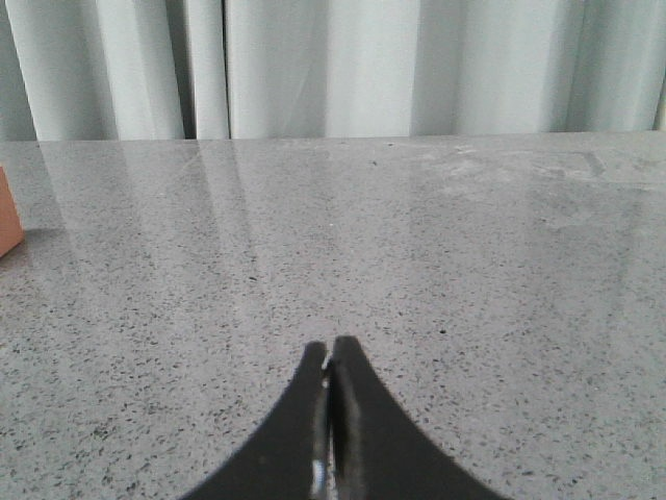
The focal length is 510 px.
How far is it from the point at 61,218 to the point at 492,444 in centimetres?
38.2

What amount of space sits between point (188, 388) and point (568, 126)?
61.0cm

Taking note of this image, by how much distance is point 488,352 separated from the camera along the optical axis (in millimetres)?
256

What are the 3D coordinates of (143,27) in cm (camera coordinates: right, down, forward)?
(-21.7, -24.4, 60.2)

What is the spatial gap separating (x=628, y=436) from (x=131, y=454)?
0.198 metres

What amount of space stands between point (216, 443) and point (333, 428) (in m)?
0.132

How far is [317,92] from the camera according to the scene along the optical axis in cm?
64.3

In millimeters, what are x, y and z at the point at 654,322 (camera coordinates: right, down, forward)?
(172, 45, 275)

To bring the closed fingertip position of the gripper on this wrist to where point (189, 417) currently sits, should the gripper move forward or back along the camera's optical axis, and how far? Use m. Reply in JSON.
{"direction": "forward", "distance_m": 0.106}

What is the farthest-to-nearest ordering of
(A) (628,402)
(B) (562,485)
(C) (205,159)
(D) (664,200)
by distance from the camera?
1. (C) (205,159)
2. (D) (664,200)
3. (A) (628,402)
4. (B) (562,485)

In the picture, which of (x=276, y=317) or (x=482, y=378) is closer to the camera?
(x=482, y=378)

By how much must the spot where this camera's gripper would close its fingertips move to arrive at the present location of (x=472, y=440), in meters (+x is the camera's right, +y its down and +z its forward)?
(0.054, 0.049, 0.090)

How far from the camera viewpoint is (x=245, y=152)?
602 millimetres

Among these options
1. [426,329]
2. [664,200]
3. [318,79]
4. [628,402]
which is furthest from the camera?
[318,79]

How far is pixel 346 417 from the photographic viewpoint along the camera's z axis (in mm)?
84

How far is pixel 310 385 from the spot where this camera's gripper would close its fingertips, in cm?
2.8

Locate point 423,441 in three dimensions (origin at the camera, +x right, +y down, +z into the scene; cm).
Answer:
(1.3, 2.9, 7.4)

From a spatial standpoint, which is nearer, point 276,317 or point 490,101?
point 276,317

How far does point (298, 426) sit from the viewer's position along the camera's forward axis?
78mm

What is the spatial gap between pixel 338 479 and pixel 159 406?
15.4 cm

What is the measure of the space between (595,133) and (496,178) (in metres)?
0.222

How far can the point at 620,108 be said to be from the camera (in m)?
0.636

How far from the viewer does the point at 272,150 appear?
0.608m

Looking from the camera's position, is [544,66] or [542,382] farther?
[544,66]

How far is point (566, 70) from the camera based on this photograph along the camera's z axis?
62.4 cm

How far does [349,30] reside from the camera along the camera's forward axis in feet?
1.987

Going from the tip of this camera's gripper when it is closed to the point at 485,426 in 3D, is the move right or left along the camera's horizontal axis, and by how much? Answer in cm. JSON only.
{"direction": "right", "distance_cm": 6.1}
